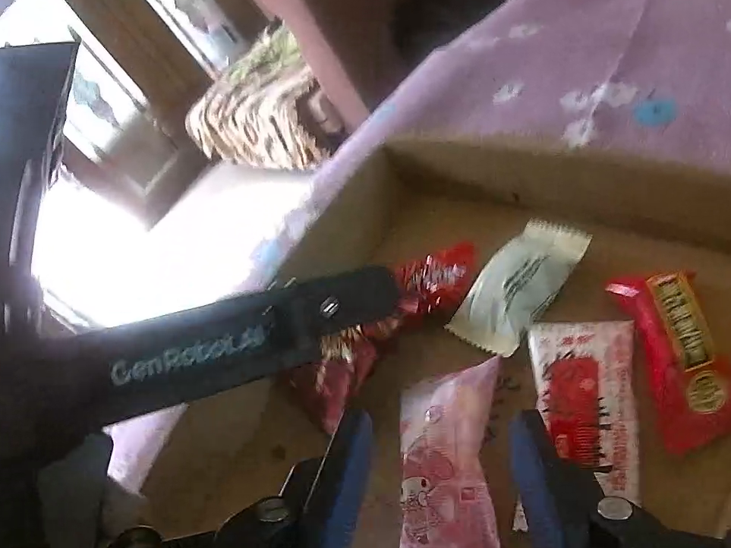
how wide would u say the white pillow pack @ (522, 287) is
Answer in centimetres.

2.9 cm.

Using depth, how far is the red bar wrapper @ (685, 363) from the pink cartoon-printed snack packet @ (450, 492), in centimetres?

8.3 cm.

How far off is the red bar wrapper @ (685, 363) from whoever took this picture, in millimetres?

129 mm.

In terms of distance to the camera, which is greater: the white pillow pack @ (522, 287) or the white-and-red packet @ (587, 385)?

The white pillow pack.

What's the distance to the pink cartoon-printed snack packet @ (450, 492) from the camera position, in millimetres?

134 mm.

